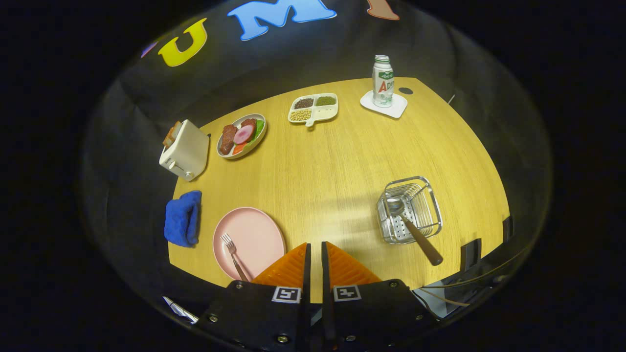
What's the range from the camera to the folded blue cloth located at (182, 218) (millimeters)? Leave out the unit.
323
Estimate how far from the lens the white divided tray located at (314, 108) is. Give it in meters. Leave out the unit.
0.479
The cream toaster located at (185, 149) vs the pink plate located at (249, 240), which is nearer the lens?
pink plate
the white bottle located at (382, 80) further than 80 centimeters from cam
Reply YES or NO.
NO
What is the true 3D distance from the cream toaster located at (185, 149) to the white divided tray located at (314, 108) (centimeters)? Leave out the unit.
46.9
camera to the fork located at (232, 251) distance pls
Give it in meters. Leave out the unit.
0.304
